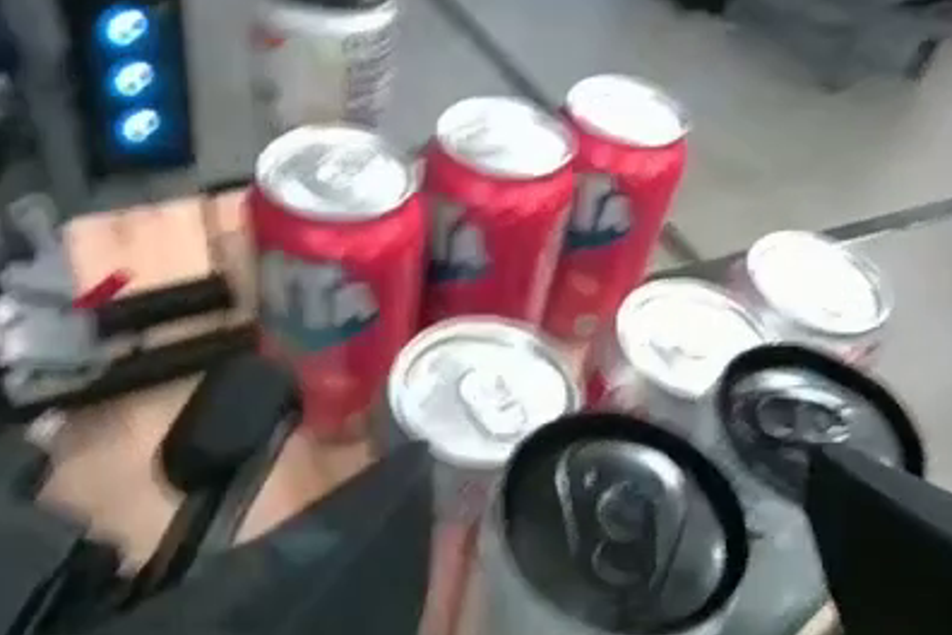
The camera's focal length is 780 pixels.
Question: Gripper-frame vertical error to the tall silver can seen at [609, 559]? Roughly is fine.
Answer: The gripper's vertical error to the tall silver can seen at [609, 559], expressed in its own frame, is 4 centimeters down.

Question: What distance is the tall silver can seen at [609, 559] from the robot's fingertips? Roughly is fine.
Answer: The tall silver can seen at [609, 559] lies roughly 5 centimeters from the fingertips.

